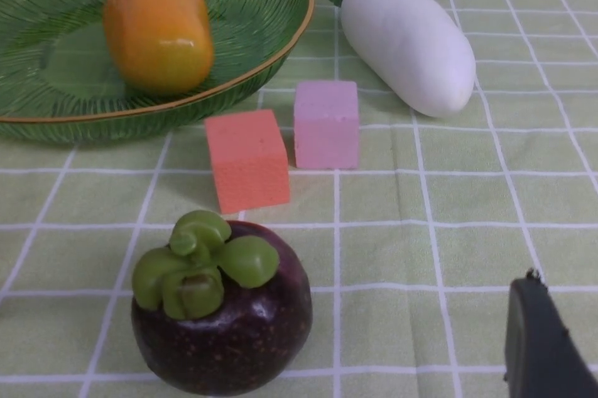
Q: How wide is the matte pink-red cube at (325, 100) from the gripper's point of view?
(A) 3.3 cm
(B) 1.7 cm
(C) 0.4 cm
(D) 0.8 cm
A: (A) 3.3 cm
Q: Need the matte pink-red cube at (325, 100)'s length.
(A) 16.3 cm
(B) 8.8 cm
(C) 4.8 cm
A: (C) 4.8 cm
